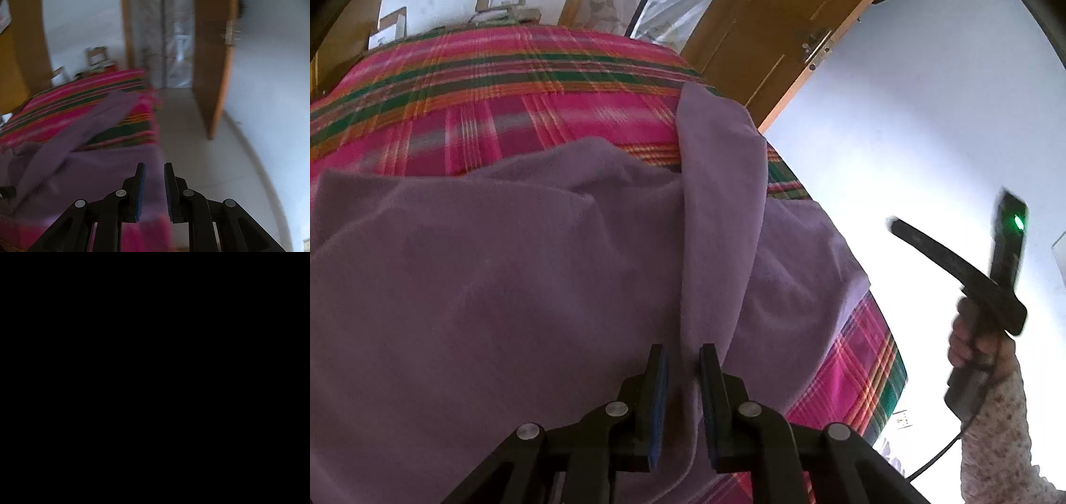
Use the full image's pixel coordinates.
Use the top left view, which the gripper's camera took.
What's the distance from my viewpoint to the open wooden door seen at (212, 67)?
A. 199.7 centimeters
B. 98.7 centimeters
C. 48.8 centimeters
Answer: B
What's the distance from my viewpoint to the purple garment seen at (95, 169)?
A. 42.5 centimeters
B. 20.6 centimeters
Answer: B
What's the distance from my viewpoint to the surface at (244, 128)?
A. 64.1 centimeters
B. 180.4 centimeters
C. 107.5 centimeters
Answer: C
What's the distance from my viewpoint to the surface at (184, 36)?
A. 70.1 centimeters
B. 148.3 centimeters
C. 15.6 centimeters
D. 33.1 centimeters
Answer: B
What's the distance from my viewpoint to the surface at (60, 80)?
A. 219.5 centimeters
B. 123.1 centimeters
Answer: B
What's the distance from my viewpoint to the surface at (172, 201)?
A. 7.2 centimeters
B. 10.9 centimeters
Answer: A
